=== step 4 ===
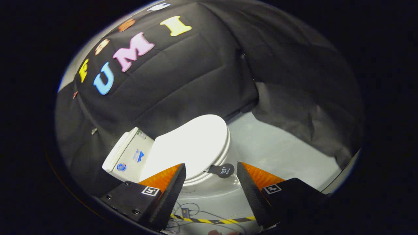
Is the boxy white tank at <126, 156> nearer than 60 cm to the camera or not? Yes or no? yes
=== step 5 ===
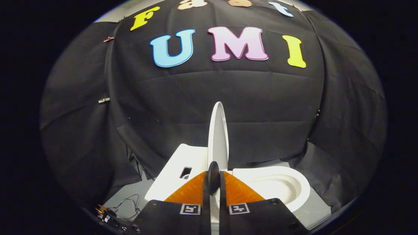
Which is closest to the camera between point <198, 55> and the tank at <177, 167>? the tank at <177, 167>
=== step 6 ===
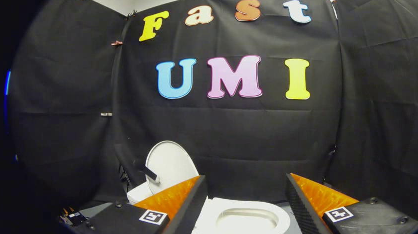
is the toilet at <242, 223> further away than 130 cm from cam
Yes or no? no
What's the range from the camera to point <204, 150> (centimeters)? 109.6 cm
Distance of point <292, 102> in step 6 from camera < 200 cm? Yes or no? yes
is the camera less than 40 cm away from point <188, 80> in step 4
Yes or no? no
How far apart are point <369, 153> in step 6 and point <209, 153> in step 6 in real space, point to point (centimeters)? 103.1 cm
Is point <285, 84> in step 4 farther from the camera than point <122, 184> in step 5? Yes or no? no
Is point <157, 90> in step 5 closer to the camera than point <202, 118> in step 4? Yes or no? no
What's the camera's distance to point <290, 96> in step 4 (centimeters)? 56.5 cm
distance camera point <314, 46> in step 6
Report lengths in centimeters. 84.3 cm
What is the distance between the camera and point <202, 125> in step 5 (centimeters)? 81.1 cm
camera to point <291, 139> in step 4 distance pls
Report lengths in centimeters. 64.6 cm
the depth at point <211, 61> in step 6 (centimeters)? 106.0 cm
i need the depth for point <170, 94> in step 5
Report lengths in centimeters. 76.2 cm
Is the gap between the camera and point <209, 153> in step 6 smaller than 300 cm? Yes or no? yes
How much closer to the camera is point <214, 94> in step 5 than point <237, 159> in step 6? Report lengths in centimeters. 30.6 cm
